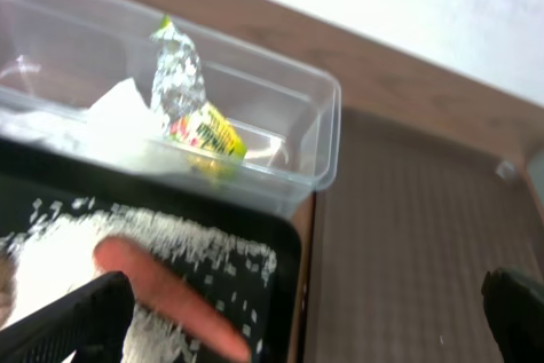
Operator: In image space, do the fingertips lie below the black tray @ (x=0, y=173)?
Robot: yes
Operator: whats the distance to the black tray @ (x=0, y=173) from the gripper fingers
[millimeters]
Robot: 309
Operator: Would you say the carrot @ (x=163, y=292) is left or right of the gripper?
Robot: left
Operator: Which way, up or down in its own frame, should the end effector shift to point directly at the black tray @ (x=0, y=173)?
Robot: down
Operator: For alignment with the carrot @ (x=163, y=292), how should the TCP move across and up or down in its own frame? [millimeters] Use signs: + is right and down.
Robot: -102, 126
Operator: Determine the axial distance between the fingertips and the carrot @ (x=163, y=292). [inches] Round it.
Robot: 5
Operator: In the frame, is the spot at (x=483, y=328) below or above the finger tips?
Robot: below
